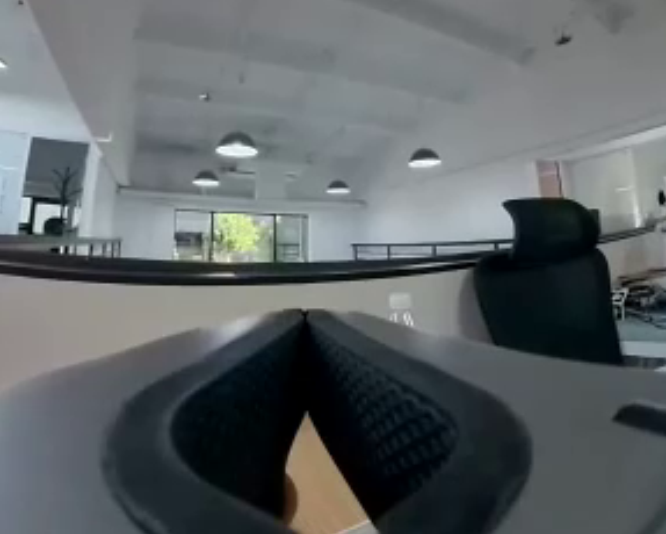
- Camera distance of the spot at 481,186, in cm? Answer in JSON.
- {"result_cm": 507.0}
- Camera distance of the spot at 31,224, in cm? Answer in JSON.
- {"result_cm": 328.9}
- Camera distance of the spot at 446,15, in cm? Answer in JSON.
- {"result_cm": 309.3}
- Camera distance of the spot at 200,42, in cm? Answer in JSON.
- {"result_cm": 312.5}
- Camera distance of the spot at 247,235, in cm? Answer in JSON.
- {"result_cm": 547.2}
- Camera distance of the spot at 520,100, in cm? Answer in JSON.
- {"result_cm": 431.9}
